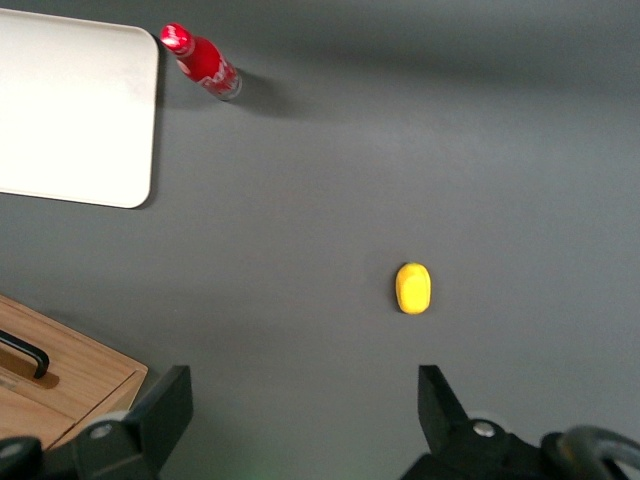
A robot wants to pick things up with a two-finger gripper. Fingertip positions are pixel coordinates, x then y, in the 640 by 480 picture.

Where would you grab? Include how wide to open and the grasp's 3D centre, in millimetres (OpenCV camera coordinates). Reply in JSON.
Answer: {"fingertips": [[175, 70], [206, 36]], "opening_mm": 52, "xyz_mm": [-149, -208, 425]}

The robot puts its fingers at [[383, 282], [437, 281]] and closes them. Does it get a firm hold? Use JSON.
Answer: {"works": true}

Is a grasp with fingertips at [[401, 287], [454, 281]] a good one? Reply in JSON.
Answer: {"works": false, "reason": "finger_hits_object"}

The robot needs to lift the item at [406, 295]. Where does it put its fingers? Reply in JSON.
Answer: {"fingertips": [[389, 287], [431, 284]]}

